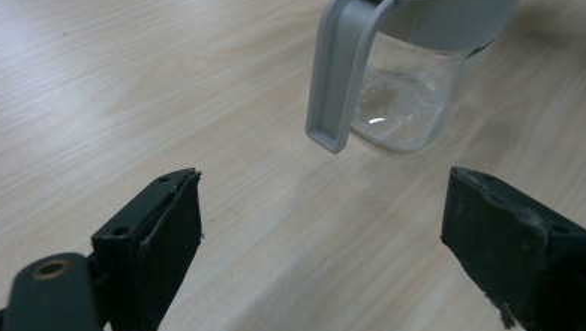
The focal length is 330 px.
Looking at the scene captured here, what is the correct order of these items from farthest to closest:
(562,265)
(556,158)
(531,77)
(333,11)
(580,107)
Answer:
(531,77), (580,107), (556,158), (333,11), (562,265)

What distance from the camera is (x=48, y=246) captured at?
15.1 centimetres

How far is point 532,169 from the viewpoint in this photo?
0.182m

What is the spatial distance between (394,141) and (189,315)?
0.456 feet

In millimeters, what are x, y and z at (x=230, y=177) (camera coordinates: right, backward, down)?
(-34, -177, 6)

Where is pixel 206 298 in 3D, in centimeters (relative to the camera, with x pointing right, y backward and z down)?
(-3.7, -13.8, 5.6)

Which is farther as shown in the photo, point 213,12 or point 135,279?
point 213,12

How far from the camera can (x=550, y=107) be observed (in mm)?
216

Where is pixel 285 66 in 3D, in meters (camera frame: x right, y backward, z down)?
(-0.006, -0.240, -0.073)

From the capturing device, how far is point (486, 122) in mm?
207

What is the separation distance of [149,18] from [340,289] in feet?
0.893

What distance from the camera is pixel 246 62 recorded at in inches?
9.57

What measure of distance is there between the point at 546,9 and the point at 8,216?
0.443m

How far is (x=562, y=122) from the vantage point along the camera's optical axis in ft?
0.681

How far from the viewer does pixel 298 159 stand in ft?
0.609

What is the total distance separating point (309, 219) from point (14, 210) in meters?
0.147

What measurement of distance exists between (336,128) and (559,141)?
0.151 m

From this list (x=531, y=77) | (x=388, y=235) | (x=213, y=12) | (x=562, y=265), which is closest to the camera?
(x=562, y=265)

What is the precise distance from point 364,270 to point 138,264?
0.349ft

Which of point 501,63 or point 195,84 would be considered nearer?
point 195,84

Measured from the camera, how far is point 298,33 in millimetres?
269

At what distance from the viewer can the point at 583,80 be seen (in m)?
0.236
